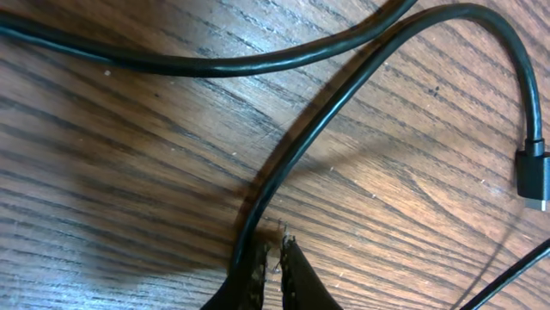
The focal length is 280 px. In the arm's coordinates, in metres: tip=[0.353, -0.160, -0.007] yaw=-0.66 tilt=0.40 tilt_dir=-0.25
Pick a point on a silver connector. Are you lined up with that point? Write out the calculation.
Silver connector: at (534, 203)
Going straight down, the gripper lands at: (269, 249)
Offset right in the image ≈ 0.140 m
Offset up in the image ≈ -0.003 m
Image right, in the arm's axes = (cos(yaw), sin(yaw)) = (cos(-0.66), sin(-0.66)) = (0.790, -0.613)
Image up, in the arm's axes = (-sin(yaw), cos(yaw)) = (0.613, 0.790)
Move = offset right * image right + offset up * image up = 0.140 * (0.790, -0.613) + (-0.003) * (0.613, 0.790) = (0.109, -0.088) m
Goal = tip + move = (0.353, -0.160) + (0.109, -0.088) = (0.462, -0.248) m
Distance to move = sqrt(0.109^2 + (-0.088)^2) = 0.140 m
Lined up (within 0.02 m)? 0.140 >= 0.02, so no
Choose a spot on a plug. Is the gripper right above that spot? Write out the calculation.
Plug: at (531, 158)
Going straight down, the gripper lands at: (269, 249)
Offset right in the image ≈ 0.126 m
Offset up in the image ≈ 0.023 m
Image right, in the arm's axes = (cos(yaw), sin(yaw)) = (cos(-0.66), sin(-0.66)) = (0.790, -0.613)
Image up, in the arm's axes = (-sin(yaw), cos(yaw)) = (0.613, 0.790)
Move = offset right * image right + offset up * image up = 0.126 * (0.790, -0.613) + 0.023 * (0.613, 0.790) = (0.114, -0.059) m
Goal = tip + move = (0.353, -0.160) + (0.114, -0.059) = (0.467, -0.219) m
Distance to move = sqrt(0.114^2 + (-0.059)^2) = 0.128 m
Lined up (within 0.02 m)? 0.128 >= 0.02, so no
